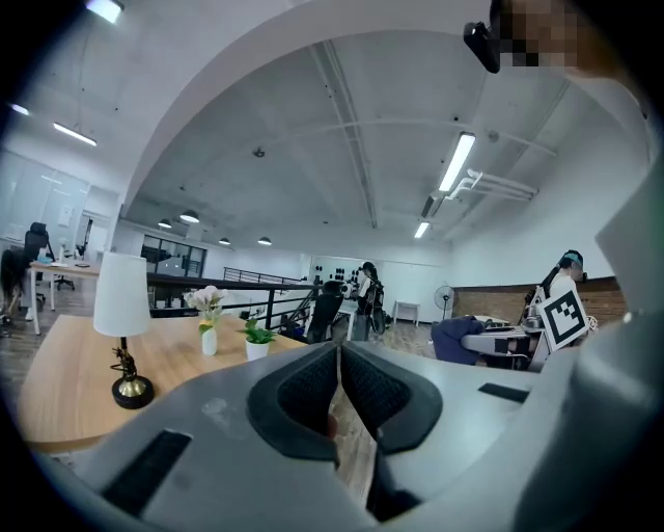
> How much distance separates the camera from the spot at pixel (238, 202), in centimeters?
Maybe 443.3 cm.
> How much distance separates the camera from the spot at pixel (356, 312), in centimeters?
Maybe 235.9 cm.
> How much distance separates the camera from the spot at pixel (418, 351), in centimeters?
Maybe 247.8 cm.
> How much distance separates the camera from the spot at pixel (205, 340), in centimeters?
Maybe 49.7 cm.
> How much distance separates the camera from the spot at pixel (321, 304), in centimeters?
Maybe 157.2 cm.
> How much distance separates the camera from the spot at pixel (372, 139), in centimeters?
Maybe 203.2 cm.
